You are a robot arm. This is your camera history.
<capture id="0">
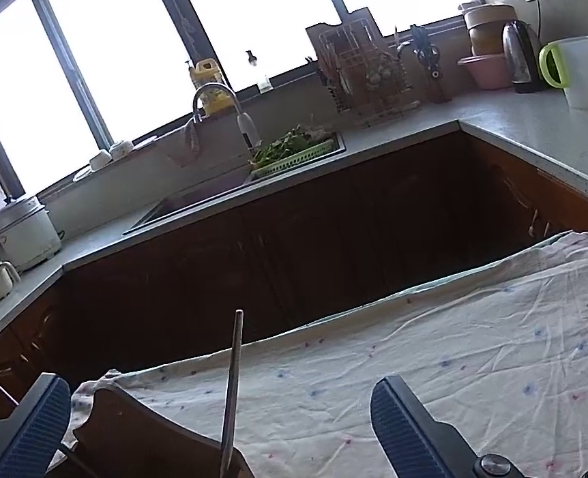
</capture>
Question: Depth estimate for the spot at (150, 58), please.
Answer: It's 5.9 ft away.

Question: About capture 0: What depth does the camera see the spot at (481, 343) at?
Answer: I'd estimate 1.3 ft.

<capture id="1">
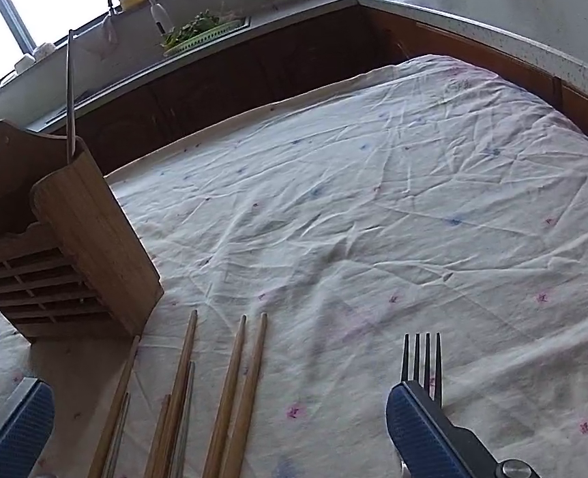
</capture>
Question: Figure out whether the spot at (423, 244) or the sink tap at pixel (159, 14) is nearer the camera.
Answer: The spot at (423, 244) sits closer.

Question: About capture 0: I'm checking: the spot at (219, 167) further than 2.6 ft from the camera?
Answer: Yes.

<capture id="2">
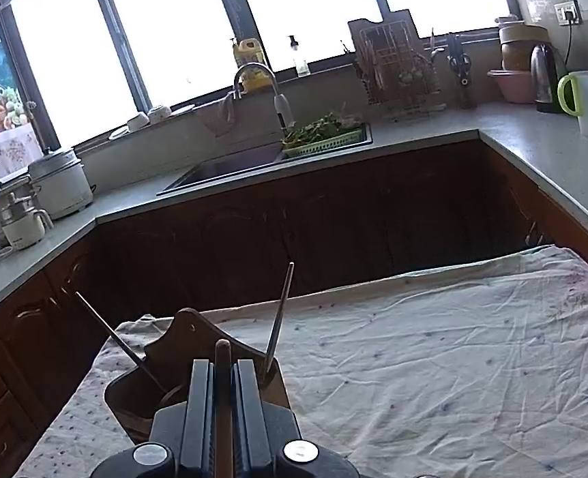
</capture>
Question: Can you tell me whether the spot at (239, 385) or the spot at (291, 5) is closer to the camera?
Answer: The nearer one is the spot at (239, 385).

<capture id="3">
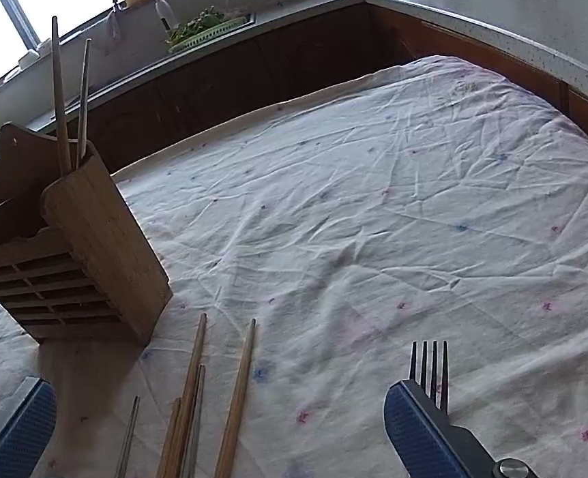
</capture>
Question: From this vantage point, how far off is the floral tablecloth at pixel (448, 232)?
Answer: About 0.9 ft from the camera.

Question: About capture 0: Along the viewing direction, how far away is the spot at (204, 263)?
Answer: Roughly 4.4 ft from the viewpoint.

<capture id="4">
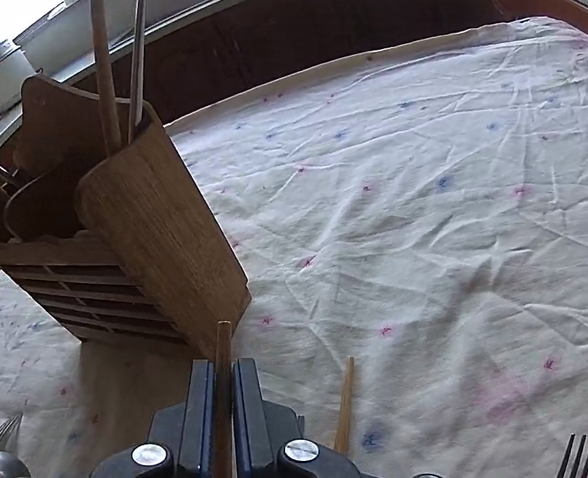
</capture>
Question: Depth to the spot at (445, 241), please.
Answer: That's 0.8 ft.

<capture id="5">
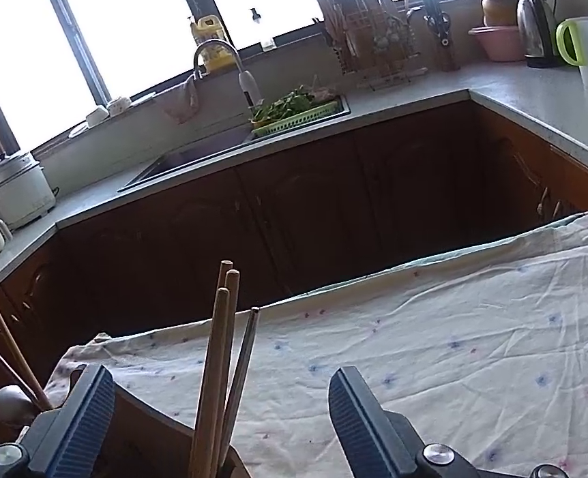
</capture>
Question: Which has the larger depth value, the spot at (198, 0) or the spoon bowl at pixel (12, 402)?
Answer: Looks like the spot at (198, 0).

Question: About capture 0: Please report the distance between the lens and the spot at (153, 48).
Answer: 5.9 ft or so.

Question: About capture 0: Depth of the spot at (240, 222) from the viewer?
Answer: Looks like 4.2 ft.

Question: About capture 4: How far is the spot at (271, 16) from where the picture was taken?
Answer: I'd estimate 3.6 ft.

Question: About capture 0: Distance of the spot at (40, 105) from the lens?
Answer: Estimated at 6.2 ft.

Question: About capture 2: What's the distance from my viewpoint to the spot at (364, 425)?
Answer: 1.3 ft, roughly.

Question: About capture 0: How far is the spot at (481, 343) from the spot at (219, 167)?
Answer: ~4.9 ft

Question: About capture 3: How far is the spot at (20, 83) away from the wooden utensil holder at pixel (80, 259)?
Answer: About 6.6 ft.

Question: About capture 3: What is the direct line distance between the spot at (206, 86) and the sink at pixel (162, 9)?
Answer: Straight line: 1.7 ft.

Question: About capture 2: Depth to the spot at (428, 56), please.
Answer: I'd estimate 4.8 ft.

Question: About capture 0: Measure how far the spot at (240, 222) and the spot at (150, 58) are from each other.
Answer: 3.6 ft or so.

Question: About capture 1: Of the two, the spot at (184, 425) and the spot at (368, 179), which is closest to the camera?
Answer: Going with the spot at (184, 425).

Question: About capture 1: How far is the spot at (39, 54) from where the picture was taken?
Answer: Close to 5.3 ft.

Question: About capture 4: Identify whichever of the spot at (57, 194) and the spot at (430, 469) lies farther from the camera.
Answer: The spot at (57, 194), by depth.

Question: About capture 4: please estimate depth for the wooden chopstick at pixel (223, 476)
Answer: Maybe 0.3 ft.

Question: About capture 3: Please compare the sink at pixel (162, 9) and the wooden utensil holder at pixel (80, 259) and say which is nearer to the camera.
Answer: I'd say the wooden utensil holder.

